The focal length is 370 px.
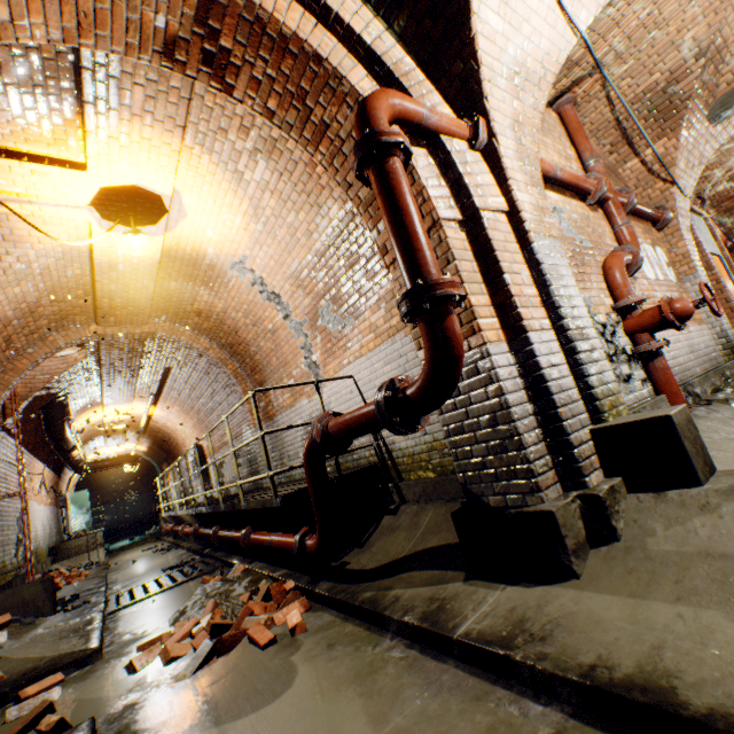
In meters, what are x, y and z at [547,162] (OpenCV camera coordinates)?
(1.83, -2.07, 3.71)

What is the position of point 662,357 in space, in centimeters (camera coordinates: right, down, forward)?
(298, -10, 370)

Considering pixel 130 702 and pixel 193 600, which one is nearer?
pixel 130 702

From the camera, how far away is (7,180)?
12.0 ft

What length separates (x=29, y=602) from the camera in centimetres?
530

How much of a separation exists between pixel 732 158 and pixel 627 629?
10920 mm

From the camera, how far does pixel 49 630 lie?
4.61m

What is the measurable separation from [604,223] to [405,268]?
4.10 m

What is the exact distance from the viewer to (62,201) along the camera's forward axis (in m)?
4.08

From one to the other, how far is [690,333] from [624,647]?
5.39 metres

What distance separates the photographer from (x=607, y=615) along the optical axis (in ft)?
5.84

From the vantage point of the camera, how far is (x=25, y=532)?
251 inches

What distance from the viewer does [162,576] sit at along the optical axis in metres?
6.69

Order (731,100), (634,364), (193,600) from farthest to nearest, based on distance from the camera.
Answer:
(731,100)
(193,600)
(634,364)

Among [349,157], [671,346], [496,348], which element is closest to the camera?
[496,348]

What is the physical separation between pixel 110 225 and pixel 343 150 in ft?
11.2

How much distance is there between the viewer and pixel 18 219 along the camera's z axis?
423cm

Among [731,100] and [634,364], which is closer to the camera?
[634,364]

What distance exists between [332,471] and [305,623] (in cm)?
288

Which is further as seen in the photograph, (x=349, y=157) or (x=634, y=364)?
(x=634, y=364)

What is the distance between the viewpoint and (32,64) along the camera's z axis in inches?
113

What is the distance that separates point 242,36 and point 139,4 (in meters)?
0.61

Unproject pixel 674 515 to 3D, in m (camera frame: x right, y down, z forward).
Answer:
(1.75, 0.84, 2.09)
